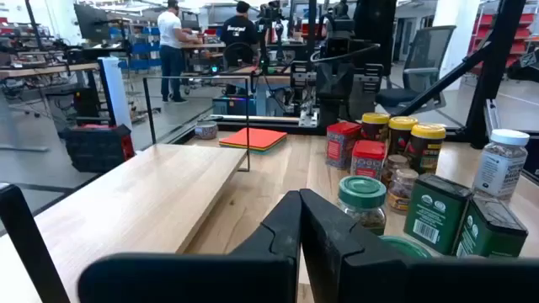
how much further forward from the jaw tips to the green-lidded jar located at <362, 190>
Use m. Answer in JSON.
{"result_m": 0.135}
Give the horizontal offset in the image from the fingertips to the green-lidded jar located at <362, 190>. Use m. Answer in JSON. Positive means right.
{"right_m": 0.076}
